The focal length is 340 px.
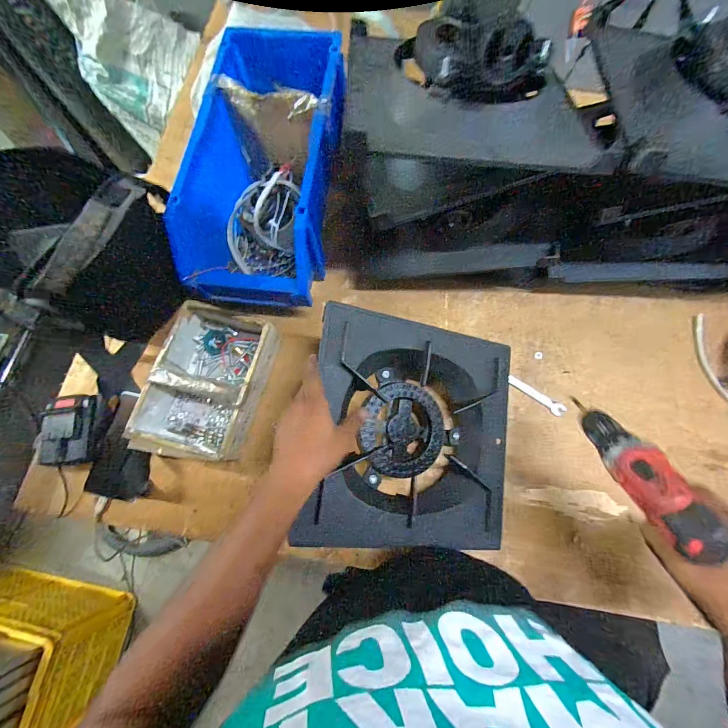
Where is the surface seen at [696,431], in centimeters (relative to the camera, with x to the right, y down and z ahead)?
(51.7, 10.6, 53.5)

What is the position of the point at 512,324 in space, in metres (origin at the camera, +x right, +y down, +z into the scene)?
(0.262, -0.069, 0.607)

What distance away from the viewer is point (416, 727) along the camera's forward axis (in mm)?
166

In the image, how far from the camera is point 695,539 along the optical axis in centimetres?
29.1

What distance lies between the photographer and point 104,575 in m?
1.241

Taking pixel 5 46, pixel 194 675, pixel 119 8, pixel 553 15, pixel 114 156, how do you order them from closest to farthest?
pixel 194 675, pixel 553 15, pixel 119 8, pixel 5 46, pixel 114 156

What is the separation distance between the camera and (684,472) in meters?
0.522

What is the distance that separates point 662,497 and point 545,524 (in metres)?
0.215

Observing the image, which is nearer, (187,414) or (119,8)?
(187,414)

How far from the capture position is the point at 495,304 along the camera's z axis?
0.614 metres

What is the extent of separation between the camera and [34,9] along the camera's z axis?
0.920 meters

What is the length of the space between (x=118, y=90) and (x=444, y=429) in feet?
4.407

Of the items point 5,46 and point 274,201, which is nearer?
point 274,201

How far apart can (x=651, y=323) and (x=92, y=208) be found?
2.725ft

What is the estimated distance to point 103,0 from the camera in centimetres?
88.0

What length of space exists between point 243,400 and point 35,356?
1.578 metres

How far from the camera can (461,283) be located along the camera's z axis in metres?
0.611

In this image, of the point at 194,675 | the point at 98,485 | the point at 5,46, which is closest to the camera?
the point at 194,675

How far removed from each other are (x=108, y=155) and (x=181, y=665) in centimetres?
163.9

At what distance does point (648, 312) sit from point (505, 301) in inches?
9.57

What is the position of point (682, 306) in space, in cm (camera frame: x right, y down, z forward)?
(54.9, -10.0, 59.3)

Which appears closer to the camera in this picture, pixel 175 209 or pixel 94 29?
pixel 175 209

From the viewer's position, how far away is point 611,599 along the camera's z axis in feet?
1.589
